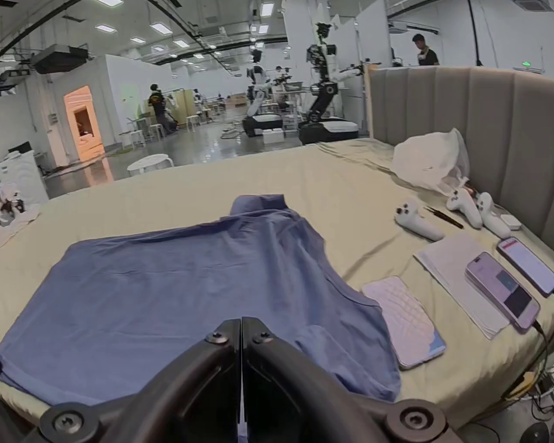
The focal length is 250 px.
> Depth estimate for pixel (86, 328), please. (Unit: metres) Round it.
Judging by eye, pixel (86, 328) is 0.30m from the camera.
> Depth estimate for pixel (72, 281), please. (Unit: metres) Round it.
Judging by eye, pixel (72, 281) is 0.41m from the camera.
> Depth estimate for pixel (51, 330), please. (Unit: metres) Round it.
Judging by eye, pixel (51, 330) is 0.28m from the camera.
